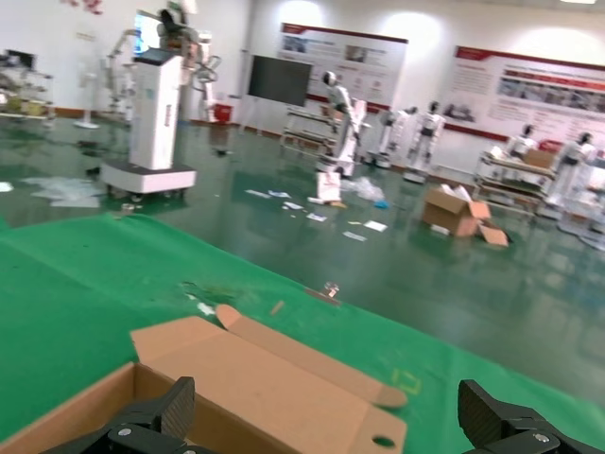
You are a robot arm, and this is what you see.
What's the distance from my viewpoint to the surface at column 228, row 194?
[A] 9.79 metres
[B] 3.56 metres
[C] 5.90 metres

B

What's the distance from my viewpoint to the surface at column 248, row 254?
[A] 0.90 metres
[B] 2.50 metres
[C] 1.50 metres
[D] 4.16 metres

B

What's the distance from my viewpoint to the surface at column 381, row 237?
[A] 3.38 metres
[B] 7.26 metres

A

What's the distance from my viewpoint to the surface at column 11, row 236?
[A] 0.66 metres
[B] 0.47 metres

A

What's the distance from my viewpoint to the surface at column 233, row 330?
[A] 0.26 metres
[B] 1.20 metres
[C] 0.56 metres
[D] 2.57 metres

C

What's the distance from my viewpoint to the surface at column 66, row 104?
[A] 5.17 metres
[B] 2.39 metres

A

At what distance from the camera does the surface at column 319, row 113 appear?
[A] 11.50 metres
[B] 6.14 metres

B

